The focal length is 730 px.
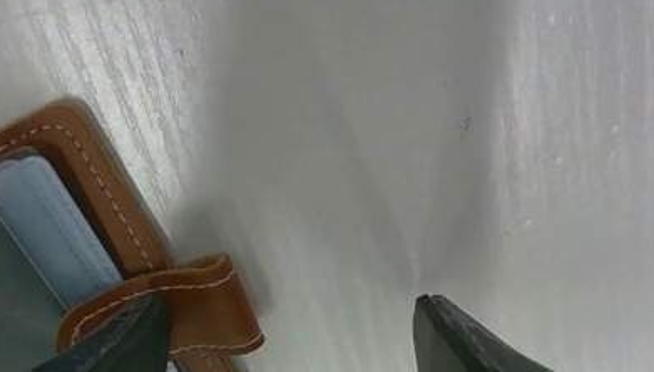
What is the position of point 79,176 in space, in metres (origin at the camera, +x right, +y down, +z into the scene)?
(-0.049, -0.002, 0.142)

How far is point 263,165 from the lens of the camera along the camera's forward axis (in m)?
0.14

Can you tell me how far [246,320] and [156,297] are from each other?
0.069 feet

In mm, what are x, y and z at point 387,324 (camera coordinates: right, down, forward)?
(13, 31, 159)

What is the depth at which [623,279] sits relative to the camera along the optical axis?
154mm

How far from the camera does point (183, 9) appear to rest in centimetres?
13.3

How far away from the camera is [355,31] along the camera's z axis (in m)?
0.13

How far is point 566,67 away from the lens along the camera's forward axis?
0.14 m

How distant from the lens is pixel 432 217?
148mm

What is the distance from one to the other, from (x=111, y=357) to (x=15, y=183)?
0.169 feet

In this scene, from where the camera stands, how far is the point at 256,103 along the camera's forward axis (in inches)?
5.49

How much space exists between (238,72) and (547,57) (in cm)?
5.7

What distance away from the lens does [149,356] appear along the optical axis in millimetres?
126

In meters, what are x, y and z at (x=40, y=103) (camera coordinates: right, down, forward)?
(-0.056, -0.016, 0.140)

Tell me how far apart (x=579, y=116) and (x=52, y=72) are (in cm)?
10.1

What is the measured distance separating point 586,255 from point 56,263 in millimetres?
109

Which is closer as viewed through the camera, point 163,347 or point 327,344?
point 163,347

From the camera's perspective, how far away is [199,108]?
0.14m

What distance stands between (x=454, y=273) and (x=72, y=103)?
8.5 centimetres

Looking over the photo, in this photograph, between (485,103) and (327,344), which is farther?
(327,344)
